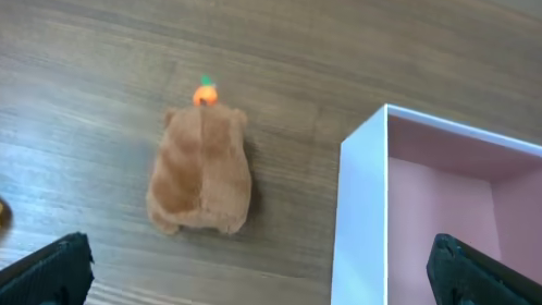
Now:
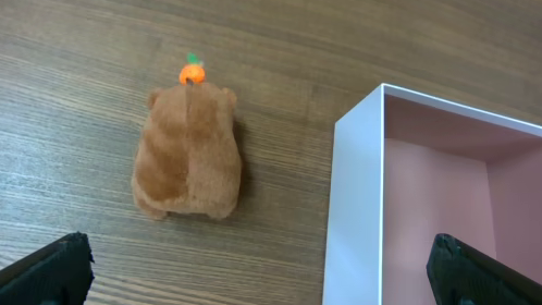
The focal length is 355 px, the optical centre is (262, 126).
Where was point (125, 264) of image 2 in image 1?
[138, 276]
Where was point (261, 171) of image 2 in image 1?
[270, 189]
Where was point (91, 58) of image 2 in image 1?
[111, 80]
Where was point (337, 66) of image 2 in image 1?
[343, 89]
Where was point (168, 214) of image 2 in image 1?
[180, 228]
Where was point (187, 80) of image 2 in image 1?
[201, 100]
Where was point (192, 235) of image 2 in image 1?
[202, 250]
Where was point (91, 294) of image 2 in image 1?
out of view
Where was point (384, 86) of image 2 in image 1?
[387, 107]
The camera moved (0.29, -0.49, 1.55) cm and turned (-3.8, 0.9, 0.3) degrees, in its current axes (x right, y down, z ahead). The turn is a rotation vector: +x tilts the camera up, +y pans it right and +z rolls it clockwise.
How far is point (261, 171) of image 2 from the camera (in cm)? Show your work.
Match in image 1: (270, 189)
Lens distortion: small
With the camera's turn undone = (270, 189) rotated by (3.8, -0.9, -0.3) degrees = (265, 165)
Shift in y = 165 − 171 = -6 px, too small to triangulate
Depth ≈ 33.2 cm
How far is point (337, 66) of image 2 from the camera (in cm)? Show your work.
Match in image 1: (343, 89)
Lens distortion: small
With the camera's turn undone = (343, 89) rotated by (3.8, -0.9, -0.3) degrees = (338, 65)
Shift in x = 338 − 337 = 1 px, too small to triangulate
Depth ≈ 40.0 cm
